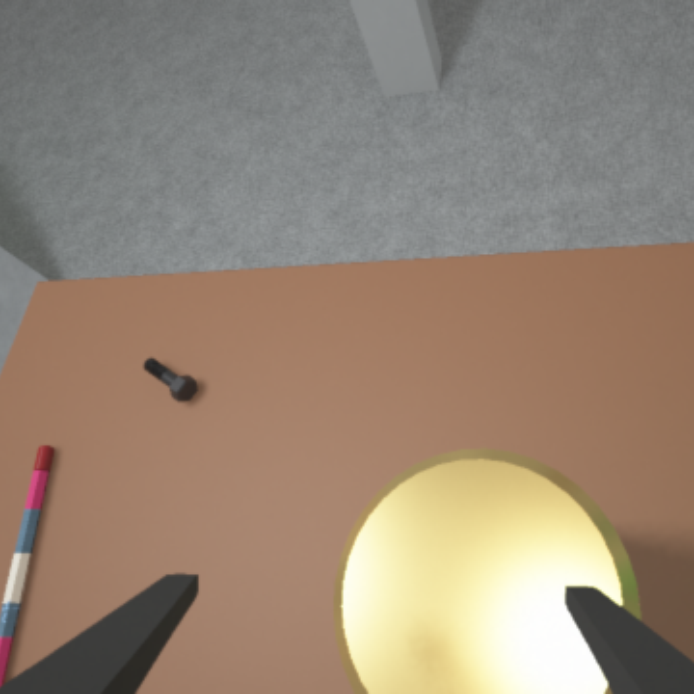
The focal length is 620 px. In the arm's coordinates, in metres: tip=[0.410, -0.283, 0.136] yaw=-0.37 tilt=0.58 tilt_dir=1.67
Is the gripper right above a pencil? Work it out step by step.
Pencil: pixel (18, 571)
Spot straight below the gripper: (434, 604)
Offset right in the picture ≈ -0.231 m
Offset up in the picture ≈ 0.021 m
Picture right, in the arm's axes = (cos(yaw), sin(yaw)) = (cos(-0.37), sin(-0.37)) = (0.932, -0.362)
Picture up, in the arm's axes = (-sin(yaw), cos(yaw)) = (0.362, 0.932)
Move = offset right * picture right + offset up * picture up = -0.231 * (0.932, -0.362) + 0.021 * (0.362, 0.932) = (-0.208, 0.103) m
Target = tip + move = (0.410, -0.283) + (-0.208, 0.103) = (0.202, -0.180) m
Length of the move = sqrt((-0.208)^2 + 0.103^2) = 0.232 m
Lined up (within 0.02 m)? 0.232 >= 0.02, so no
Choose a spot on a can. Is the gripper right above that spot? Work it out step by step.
Can: pixel (475, 581)
Spot straight below the gripper: (434, 604)
Offset right in the picture ≈ 0.010 m
Offset up in the picture ≈ 0.006 m
Picture right, in the arm's axes = (cos(yaw), sin(yaw)) = (cos(-0.37), sin(-0.37)) = (0.932, -0.362)
Picture up, in the arm's axes = (-sin(yaw), cos(yaw)) = (0.362, 0.932)
Move = offset right * picture right + offset up * picture up = 0.010 * (0.932, -0.362) + 0.006 * (0.362, 0.932) = (0.011, 0.002) m
Target = tip + move = (0.410, -0.283) + (0.011, 0.002) = (0.421, -0.281) m
Length of the move = sqrt(0.011^2 + 0.002^2) = 0.011 m
Lined up (within 0.02 m)? 0.011 < 0.02, so yes
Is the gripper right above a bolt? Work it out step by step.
Bolt: pixel (168, 376)
Spot straight below the gripper: (434, 604)
Offset right in the picture ≈ -0.164 m
Offset up in the picture ≈ 0.116 m
Picture right, in the arm's axes = (cos(yaw), sin(yaw)) = (cos(-0.37), sin(-0.37)) = (0.932, -0.362)
Picture up, in the arm's axes = (-sin(yaw), cos(yaw)) = (0.362, 0.932)
Move = offset right * picture right + offset up * picture up = -0.164 * (0.932, -0.362) + 0.116 * (0.362, 0.932) = (-0.111, 0.167) m
Target = tip + move = (0.410, -0.283) + (-0.111, 0.167) = (0.299, -0.116) m
Length of the move = sqrt((-0.111)^2 + 0.167^2) = 0.201 m
Lined up (within 0.02 m)? 0.201 >= 0.02, so no
